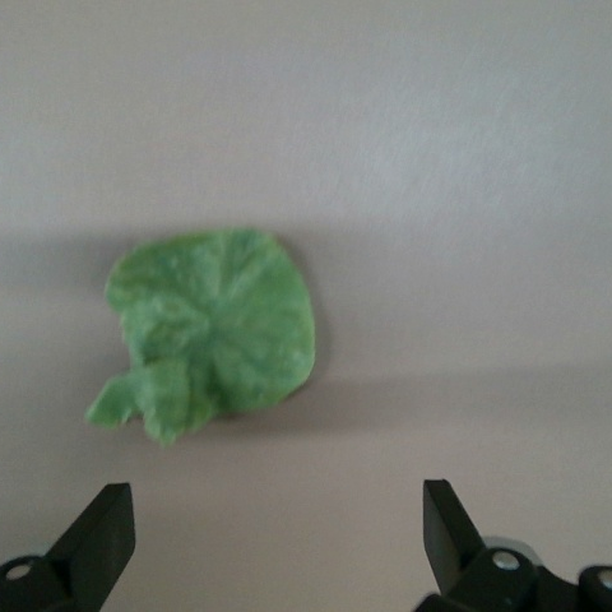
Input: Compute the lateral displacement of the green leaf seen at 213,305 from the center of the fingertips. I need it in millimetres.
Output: 41 millimetres left.
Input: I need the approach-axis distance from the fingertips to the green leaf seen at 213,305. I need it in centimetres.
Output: That'd be 10.7 centimetres.
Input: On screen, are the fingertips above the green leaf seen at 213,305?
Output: No.
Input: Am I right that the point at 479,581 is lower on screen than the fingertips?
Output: Yes.
